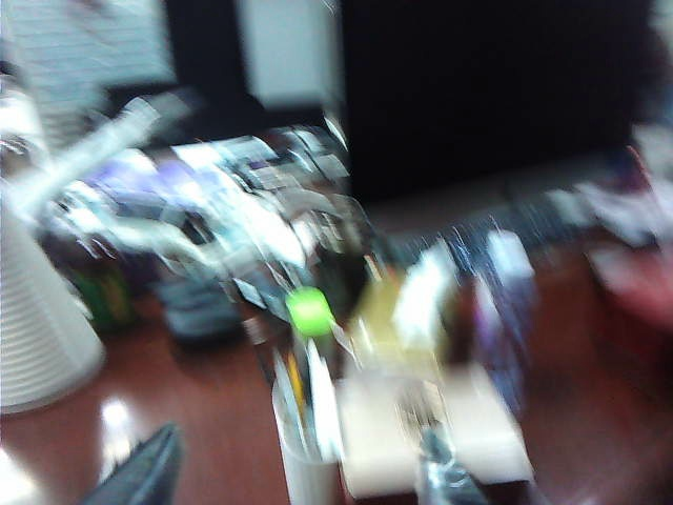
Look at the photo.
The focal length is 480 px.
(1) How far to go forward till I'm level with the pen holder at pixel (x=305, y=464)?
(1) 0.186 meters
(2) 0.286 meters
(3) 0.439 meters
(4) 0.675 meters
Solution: 1
